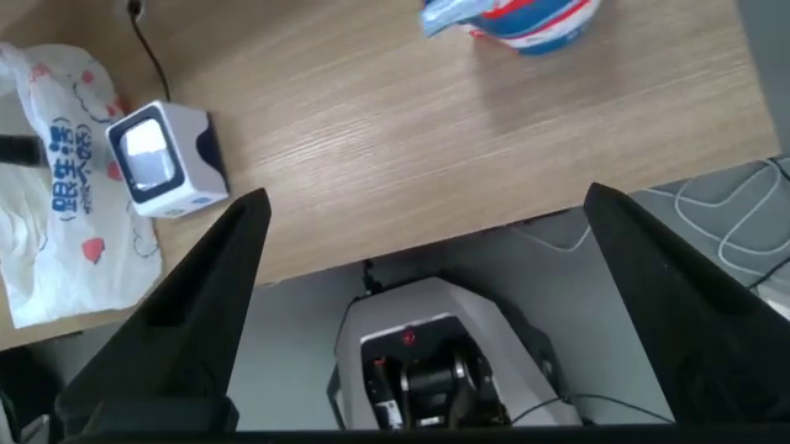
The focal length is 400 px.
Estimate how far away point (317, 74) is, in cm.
42.1
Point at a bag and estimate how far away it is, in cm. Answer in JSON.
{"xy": [80, 257], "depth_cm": 44.6}
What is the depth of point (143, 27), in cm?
51.0
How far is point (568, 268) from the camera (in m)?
1.048
